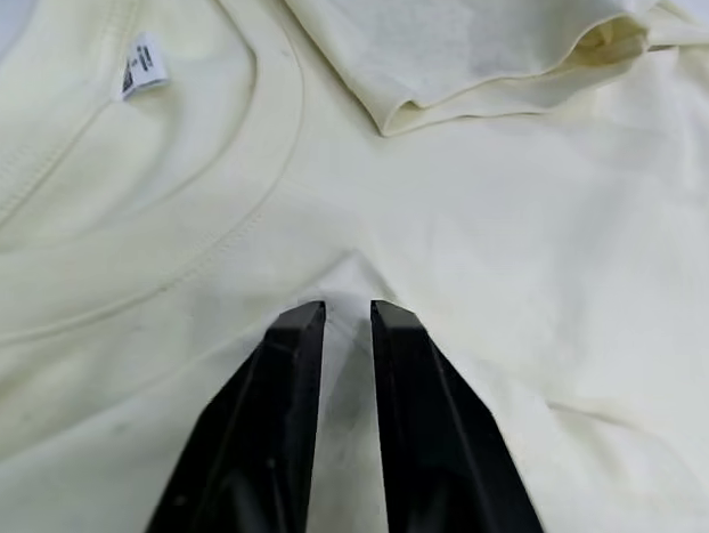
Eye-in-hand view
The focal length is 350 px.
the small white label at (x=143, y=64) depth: 11.4 cm
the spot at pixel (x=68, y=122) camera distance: 10.1 cm
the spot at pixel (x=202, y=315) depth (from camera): 9.6 cm
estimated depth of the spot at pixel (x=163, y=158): 10.8 cm
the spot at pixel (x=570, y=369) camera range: 11.5 cm
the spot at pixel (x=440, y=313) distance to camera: 11.5 cm
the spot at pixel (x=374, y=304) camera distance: 10.0 cm
